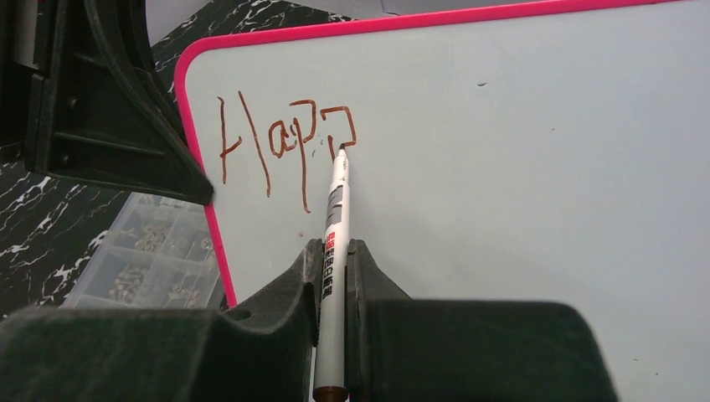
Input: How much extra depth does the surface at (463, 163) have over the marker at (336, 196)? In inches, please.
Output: 1.2 inches.
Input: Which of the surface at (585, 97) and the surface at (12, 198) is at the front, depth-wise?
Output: The surface at (585, 97).
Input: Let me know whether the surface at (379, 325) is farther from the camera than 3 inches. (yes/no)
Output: No.
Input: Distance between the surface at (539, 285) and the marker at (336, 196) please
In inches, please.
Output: 5.4 inches.
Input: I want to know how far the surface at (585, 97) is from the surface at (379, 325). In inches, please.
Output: 7.5 inches.
